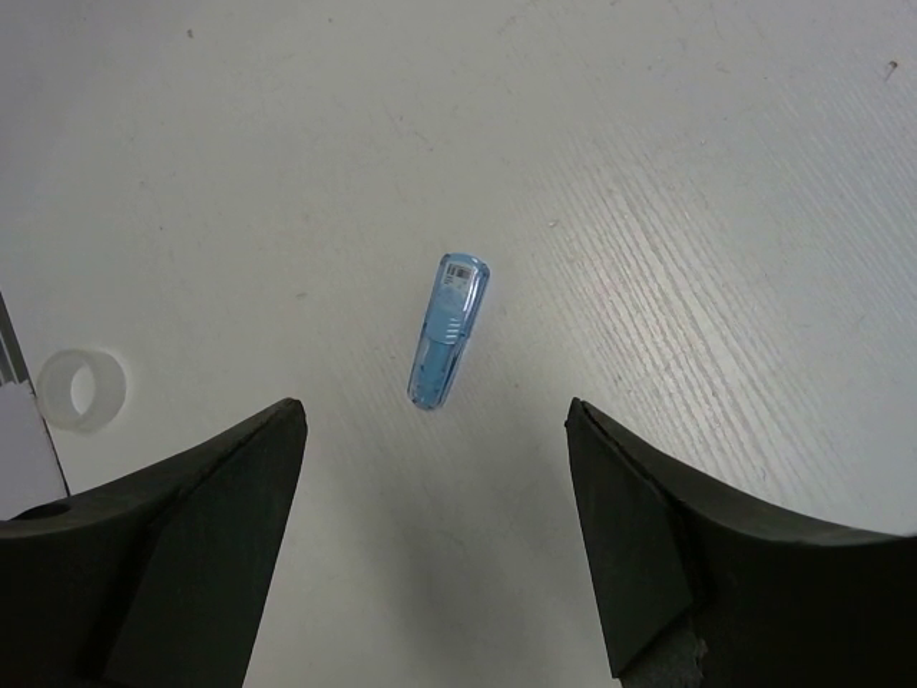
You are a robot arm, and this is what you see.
* **depth to the translucent blue tube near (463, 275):** 30 cm
